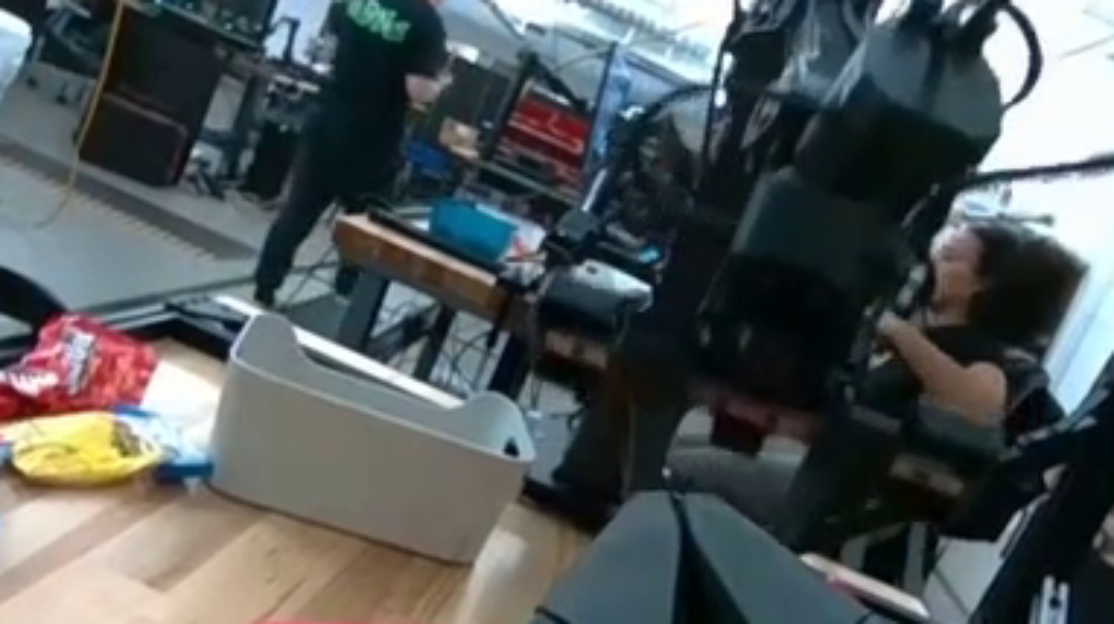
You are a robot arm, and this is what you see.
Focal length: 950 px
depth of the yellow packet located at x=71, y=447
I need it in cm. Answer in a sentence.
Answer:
Looking through the camera, the yellow packet located at x=71, y=447 is about 50.8cm away.
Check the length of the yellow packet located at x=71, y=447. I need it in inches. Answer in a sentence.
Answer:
The estimate for the length of the yellow packet located at x=71, y=447 is 3.0in.
